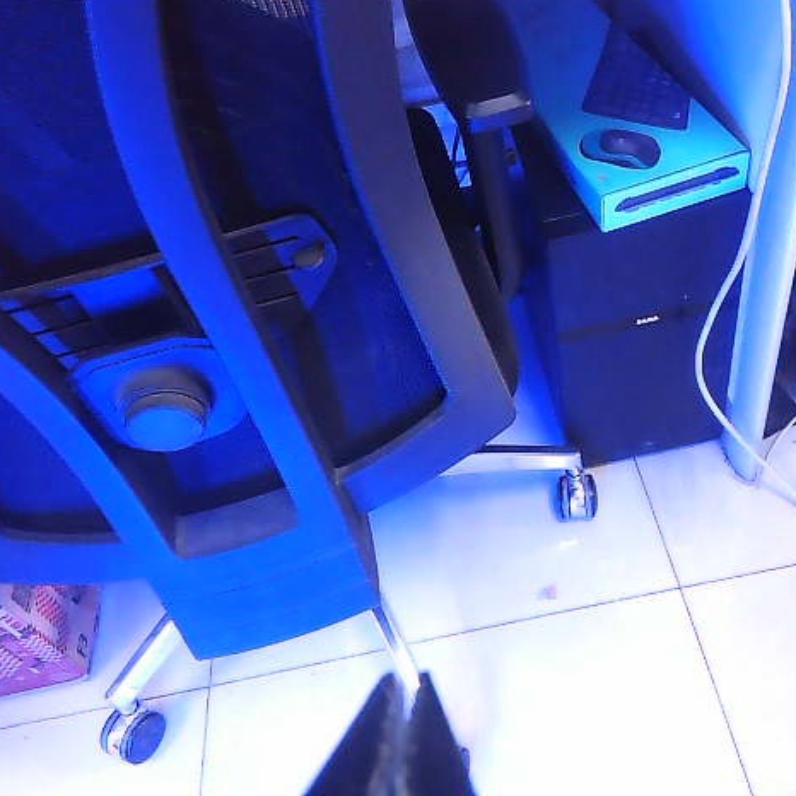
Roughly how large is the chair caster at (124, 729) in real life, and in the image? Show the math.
Actual size ≈ 6.5 cm
Opposite edges: (107, 722), (157, 744)
Size in pixels = √((157 − 107)² + (744 − 722)²) = 55 px
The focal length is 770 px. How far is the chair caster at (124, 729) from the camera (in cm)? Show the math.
Distance from the camera = focal length × actual size / size in pixels = 770 × 6.5 / 55 = 91.0 cm
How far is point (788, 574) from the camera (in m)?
0.951
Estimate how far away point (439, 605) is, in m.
0.995
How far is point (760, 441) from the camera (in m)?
0.991
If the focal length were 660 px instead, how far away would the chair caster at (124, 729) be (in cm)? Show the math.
Distance from the camera = focal length × actual size / size in pixels = 660 × 6.5 / 55 = 78.0 cm
